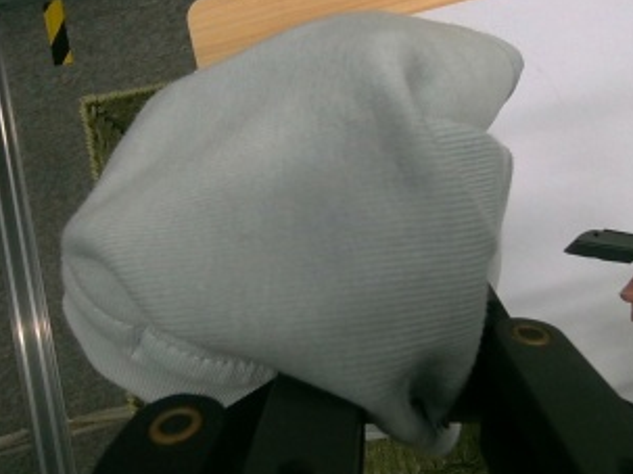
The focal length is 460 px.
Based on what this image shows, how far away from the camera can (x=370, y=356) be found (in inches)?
2.60

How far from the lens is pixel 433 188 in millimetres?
68

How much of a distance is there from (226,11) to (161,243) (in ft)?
1.676

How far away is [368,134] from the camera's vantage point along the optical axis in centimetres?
7.2

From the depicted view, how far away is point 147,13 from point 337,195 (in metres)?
1.409

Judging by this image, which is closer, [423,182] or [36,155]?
[423,182]

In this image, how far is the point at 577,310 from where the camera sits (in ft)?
1.377

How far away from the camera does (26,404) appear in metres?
1.166

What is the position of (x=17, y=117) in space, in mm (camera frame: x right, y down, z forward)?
(-793, -318, 1272)

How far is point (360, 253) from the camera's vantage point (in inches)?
2.68

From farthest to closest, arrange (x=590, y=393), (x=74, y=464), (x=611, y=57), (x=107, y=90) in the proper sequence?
(x=107, y=90) > (x=74, y=464) > (x=611, y=57) > (x=590, y=393)

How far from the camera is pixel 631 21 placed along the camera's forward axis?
0.445 meters

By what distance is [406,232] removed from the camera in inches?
2.65

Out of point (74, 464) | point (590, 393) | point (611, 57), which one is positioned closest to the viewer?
point (590, 393)

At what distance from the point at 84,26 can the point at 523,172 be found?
4.222ft

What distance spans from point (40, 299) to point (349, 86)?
4.380 ft

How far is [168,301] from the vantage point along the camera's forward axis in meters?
0.076

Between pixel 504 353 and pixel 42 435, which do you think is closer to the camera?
pixel 504 353

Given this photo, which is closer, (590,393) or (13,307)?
(590,393)

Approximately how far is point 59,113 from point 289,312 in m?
1.410

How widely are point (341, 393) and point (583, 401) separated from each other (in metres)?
0.034

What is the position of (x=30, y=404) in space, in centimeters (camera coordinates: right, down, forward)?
(-69.7, 40.9, 116.0)

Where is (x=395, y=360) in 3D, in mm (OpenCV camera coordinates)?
(12, 18, 66)
